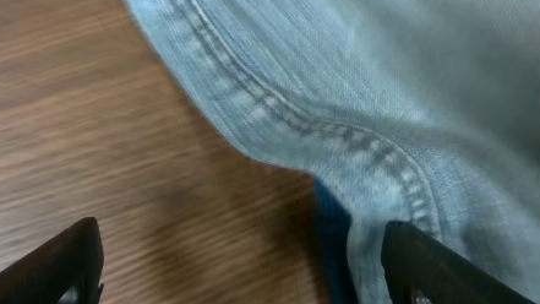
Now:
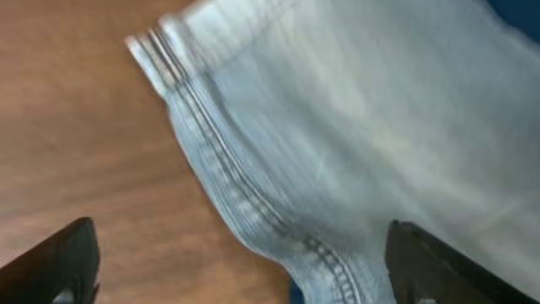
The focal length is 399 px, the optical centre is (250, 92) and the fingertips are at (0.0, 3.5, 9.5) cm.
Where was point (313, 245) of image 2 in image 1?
[358, 140]
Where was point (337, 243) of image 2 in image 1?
[396, 135]
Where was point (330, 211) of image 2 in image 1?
[366, 100]
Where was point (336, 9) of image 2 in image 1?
out of view
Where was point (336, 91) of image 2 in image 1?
out of view
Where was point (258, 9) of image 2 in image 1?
out of view
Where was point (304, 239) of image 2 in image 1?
[342, 133]
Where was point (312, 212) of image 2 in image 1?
[342, 103]
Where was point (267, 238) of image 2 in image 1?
[281, 140]
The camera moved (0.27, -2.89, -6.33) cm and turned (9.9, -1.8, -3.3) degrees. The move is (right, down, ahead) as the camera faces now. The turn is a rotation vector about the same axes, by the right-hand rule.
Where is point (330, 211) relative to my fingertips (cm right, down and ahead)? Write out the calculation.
In image 1: (366, 100)
Lens distortion: small
With the camera's turn undone = (366, 100) rotated by (-9.9, 1.8, 3.3) degrees = (380, 178)
Parallax in x = 380 - 330 = 50 px
Pixels from centre = 380 - 250 = 130 px
Depth = (focal length * move right - pixels from centre * move ahead) / parallax = (399 * 0.27 - 130 * (-6.33)) / 50 = (107.73 - (-822.9)) / 50 = 930.63 / 50 = 18.6 cm
Right of the camera = (x - centre x) * depth / focal length = (330 - 250) * 18.6 / 399 = 3.7 cm
Down from the camera = (y - centre y) * depth / focal length = (211 - 92) * 18.6 / 399 = 5.5 cm
Offset = (right, down, depth) - fingertips = (3.7, 5.5, 18.6) - (0.0, 3.5, 9.5) = (3.7, 2.0, 9.1) cm
Between the fingers? no
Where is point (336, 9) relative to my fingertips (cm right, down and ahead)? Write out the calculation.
In image 1: out of view, so can't triangulate
Depth by eye: about 20.8 cm
Right of the camera = (x - centre x) * depth / focal length = (336 - 250) * 20.8 / 399 = 4.5 cm
Down from the camera = (y - centre y) * depth / focal length = (9 - 92) * 20.8 / 399 = -4.3 cm
Offset = (right, down, depth) - fingertips = (4.5, -4.3, 20.8) - (0.0, 3.5, 9.5) = (4.5, -7.8, 11.3) cm
Between the fingers? no
